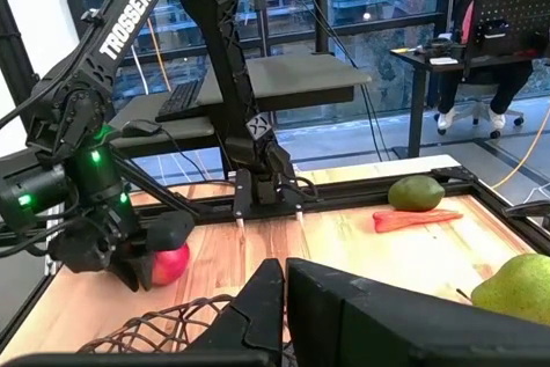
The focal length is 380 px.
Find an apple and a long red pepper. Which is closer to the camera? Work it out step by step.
Apple: at (173, 259), depth ≈ 52.0 cm
Long red pepper: at (391, 220), depth ≈ 59.8 cm
Compare the depths: 52.0 < 59.8
Answer: apple
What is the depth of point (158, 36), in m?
3.231
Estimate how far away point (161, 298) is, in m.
0.520
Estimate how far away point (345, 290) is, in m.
0.068
